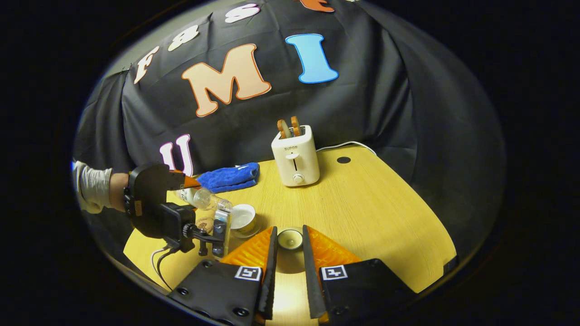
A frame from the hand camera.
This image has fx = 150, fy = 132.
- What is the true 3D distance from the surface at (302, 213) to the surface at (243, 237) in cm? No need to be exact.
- 16 centimetres
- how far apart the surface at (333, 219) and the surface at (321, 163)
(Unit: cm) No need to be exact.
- 30 centimetres
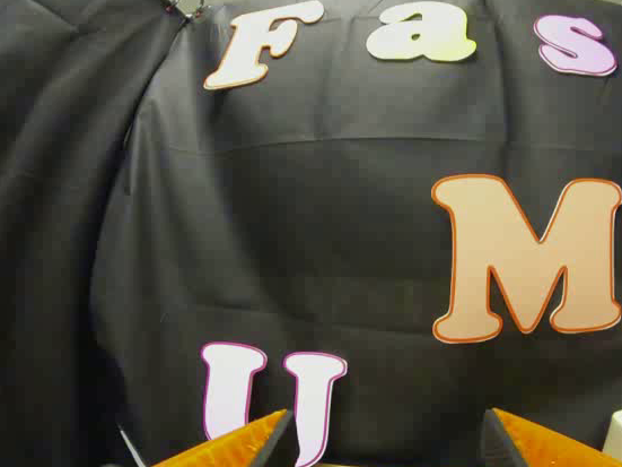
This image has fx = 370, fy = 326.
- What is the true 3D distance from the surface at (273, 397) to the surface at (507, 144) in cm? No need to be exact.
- 67 centimetres
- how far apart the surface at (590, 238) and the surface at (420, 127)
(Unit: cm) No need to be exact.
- 37 centimetres
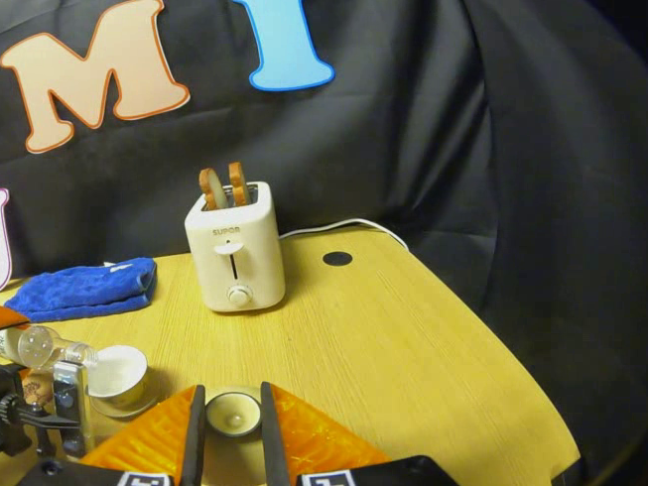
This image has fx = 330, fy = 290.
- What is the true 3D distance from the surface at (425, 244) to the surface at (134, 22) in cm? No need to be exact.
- 85 centimetres
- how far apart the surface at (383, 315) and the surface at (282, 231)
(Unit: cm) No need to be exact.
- 34 centimetres
